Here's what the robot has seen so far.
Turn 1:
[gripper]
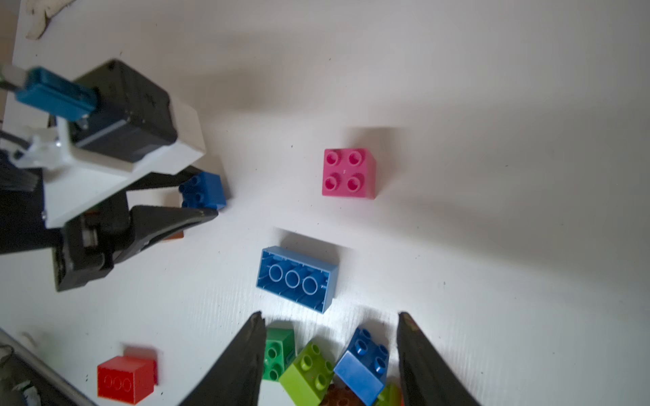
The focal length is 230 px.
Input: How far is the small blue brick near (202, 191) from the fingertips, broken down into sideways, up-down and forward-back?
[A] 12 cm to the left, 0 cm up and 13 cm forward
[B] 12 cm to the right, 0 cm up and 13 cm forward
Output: [A] 12 cm to the left, 0 cm up and 13 cm forward
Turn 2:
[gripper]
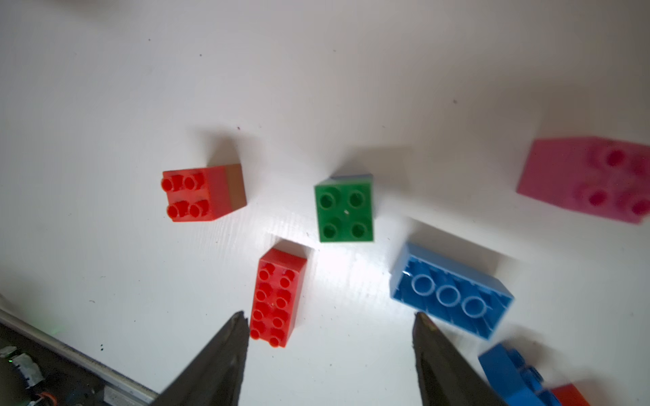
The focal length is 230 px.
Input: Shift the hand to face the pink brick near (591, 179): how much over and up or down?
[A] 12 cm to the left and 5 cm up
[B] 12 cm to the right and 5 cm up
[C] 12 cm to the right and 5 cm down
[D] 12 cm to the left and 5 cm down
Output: [B] 12 cm to the right and 5 cm up
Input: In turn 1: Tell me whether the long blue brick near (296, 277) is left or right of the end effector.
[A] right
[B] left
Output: [B] left
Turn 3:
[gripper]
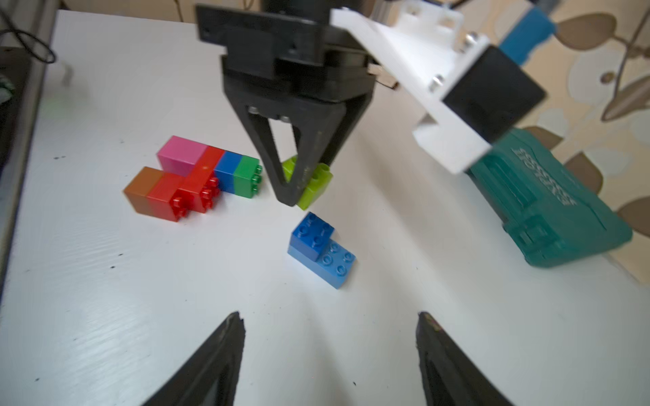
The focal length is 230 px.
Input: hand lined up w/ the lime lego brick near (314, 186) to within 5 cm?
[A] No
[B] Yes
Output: [B] Yes
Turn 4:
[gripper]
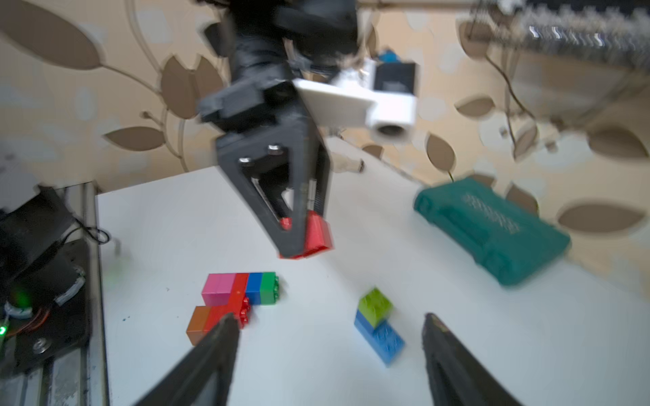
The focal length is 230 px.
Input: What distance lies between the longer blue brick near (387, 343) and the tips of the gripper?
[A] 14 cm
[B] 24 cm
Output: [B] 24 cm
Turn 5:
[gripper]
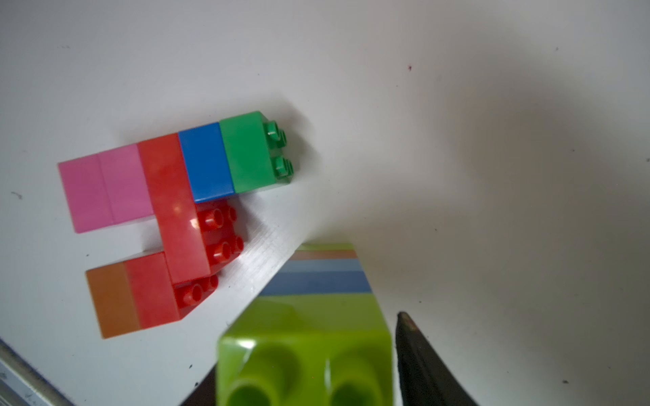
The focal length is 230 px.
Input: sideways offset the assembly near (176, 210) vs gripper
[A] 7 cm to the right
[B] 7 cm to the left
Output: [B] 7 cm to the left
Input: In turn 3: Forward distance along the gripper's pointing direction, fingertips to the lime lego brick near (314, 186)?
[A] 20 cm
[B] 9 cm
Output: [B] 9 cm
